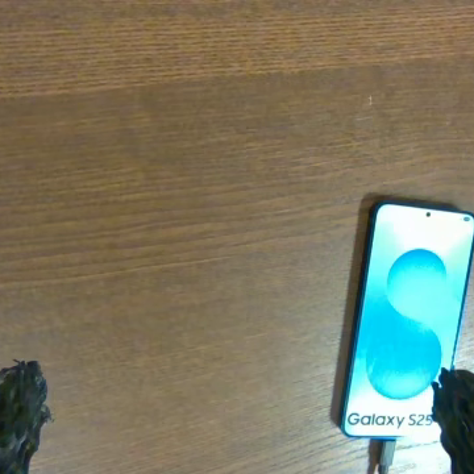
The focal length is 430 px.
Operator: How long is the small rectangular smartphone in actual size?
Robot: 15.8 centimetres
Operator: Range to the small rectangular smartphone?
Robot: 27.8 centimetres
